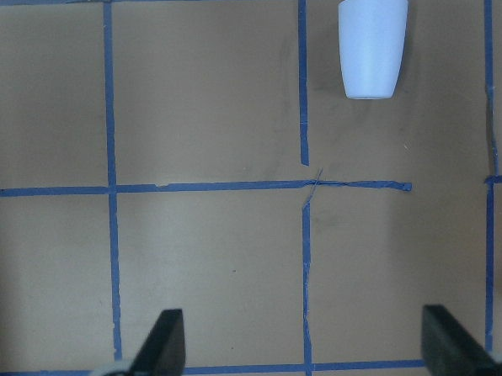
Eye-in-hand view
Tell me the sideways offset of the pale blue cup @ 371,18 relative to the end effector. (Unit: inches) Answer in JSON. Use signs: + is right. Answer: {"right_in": 3.8}
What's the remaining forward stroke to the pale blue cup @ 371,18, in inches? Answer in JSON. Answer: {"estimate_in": 11.6}
